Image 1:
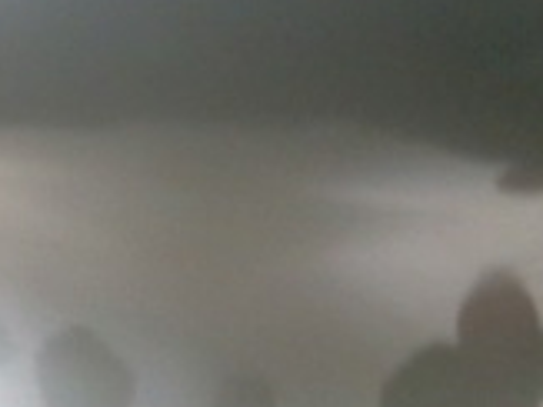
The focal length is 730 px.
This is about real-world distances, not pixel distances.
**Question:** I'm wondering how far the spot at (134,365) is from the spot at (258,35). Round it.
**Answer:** about 3 centimeters

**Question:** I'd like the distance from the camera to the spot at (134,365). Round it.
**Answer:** about 6 centimeters

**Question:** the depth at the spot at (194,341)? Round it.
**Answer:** about 6 centimeters

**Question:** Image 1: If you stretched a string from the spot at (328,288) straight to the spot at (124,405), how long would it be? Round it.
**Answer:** about 2 centimeters

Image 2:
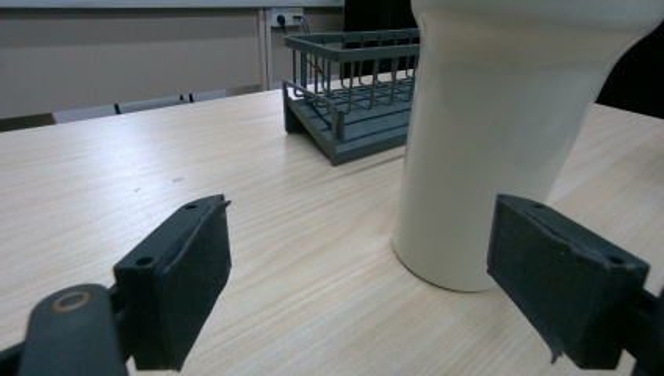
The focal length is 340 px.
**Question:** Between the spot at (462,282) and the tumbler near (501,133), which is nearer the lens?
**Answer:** the tumbler near (501,133)

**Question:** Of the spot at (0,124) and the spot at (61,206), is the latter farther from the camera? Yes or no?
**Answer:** no

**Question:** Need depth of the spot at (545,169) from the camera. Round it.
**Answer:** about 16 centimeters

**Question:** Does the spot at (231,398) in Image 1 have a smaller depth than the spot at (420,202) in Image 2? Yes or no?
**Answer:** yes

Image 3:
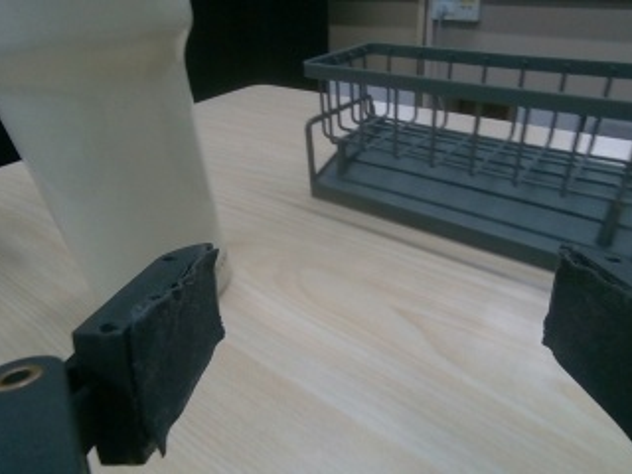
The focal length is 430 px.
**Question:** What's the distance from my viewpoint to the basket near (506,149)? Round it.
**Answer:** about 34 centimeters

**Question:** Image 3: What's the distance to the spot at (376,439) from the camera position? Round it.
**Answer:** about 17 centimeters

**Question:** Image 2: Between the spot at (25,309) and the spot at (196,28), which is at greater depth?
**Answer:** the spot at (196,28)

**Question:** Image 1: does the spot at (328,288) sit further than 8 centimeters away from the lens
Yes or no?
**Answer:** no

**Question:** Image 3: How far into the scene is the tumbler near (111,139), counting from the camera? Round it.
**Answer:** about 18 centimeters

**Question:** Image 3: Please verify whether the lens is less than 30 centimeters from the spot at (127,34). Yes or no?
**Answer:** yes

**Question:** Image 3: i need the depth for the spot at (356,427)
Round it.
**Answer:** about 18 centimeters

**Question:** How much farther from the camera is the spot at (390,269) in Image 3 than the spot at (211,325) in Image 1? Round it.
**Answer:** 21 centimeters

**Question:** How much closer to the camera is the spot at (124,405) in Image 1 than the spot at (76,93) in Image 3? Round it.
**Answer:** 11 centimeters

